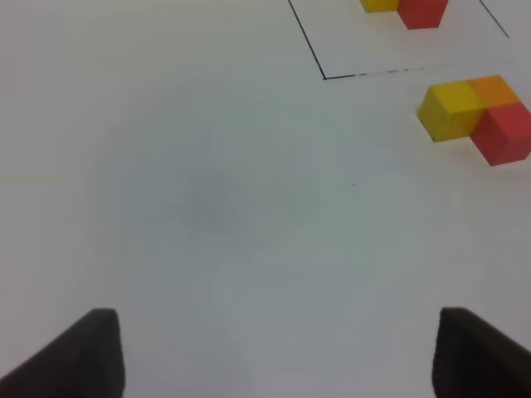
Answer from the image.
### How far into the scene is the orange block at (491, 89), counting from the camera, in meters?
0.477 metres

### More than 0.15 metres wide: is that true of the yellow block at (450, 112)? (Y/N)
N

